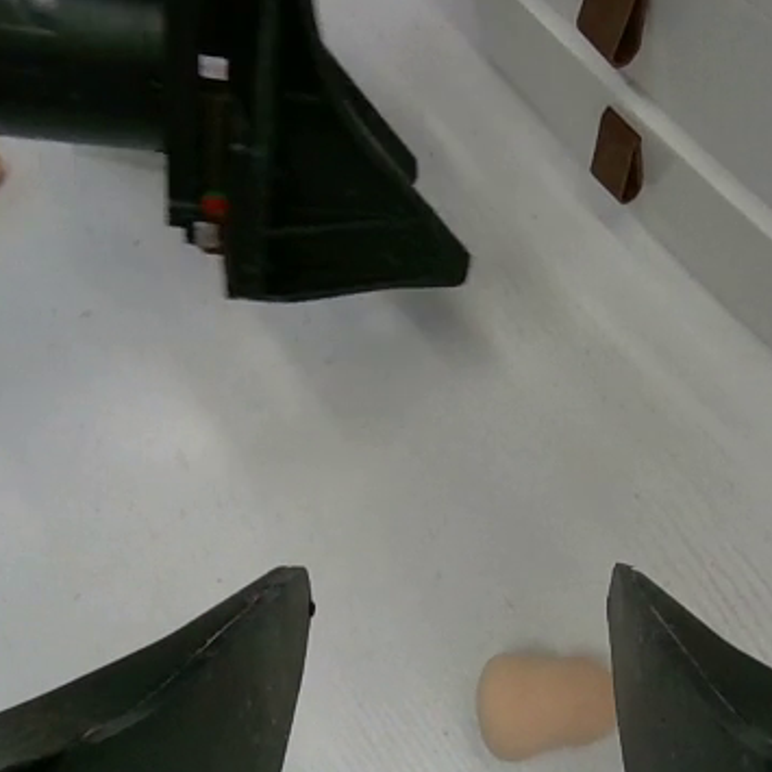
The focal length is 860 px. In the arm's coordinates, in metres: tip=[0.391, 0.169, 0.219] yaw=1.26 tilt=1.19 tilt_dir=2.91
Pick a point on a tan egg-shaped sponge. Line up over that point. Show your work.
Tan egg-shaped sponge: pixel (544, 701)
Going straight down, the gripper lands at: (563, 676)
Error right in the picture ≈ -0.007 m
Error up in the picture ≈ -0.008 m
Picture right, in the arm's axes = (cos(yaw), sin(yaw)) = (cos(1.26), sin(1.26)) = (0.306, 0.952)
Picture up, in the arm's axes = (-sin(yaw), cos(yaw)) = (-0.952, 0.306)
Move = error right × picture right + error up × picture up = -0.007 × (0.306, 0.952) + (-0.008) × (-0.952, 0.306) = (0.005, -0.009) m
Target = tip + move = (0.391, 0.169) + (0.005, -0.009) = (0.396, 0.160) m
Distance to move = √(0.005² + (-0.009)²) = 0.010 m
Lined up already (within 0.02 m)? 0.010 < 0.02, so yes
